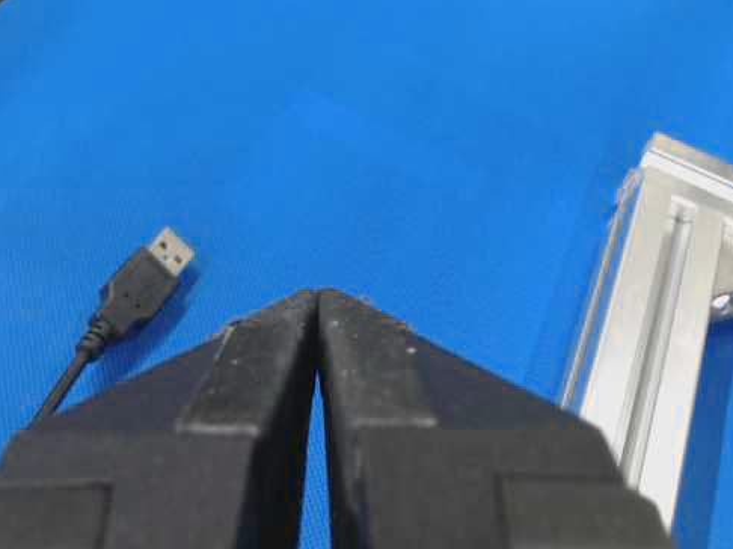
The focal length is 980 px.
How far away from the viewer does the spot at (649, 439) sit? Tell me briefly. Roughly 27.2 centimetres.
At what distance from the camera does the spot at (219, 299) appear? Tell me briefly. Maybe 28.3 centimetres.
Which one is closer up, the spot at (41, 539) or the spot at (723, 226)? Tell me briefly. Looks like the spot at (41, 539).
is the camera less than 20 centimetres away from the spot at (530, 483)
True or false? true
